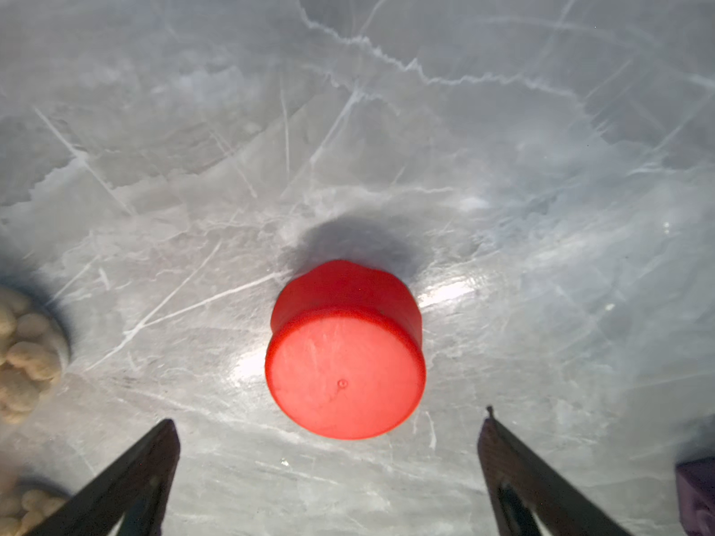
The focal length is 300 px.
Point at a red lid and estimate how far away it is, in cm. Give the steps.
Location: (344, 362)
Edge pixels: (335, 438), (361, 266)
Apparent size = sqrt((361 - 335)^2 + (438 - 266)^2) = 174 px
Actual size ≈ 7.0 cm
Depth = focal length * actual size / apparent size = 300 * 7.0 / 174 = 12.1 cm
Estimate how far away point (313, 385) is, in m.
0.122
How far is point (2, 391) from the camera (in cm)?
13.6
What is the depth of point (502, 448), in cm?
8.4
